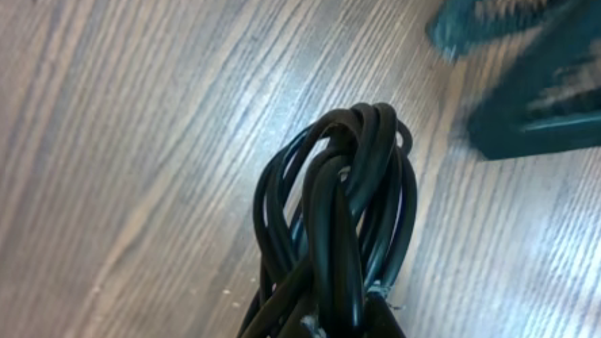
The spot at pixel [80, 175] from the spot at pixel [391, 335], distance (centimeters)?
~30.6 cm
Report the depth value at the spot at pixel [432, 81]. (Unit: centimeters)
~31.6 cm
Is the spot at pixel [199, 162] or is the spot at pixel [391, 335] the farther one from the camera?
the spot at pixel [199, 162]
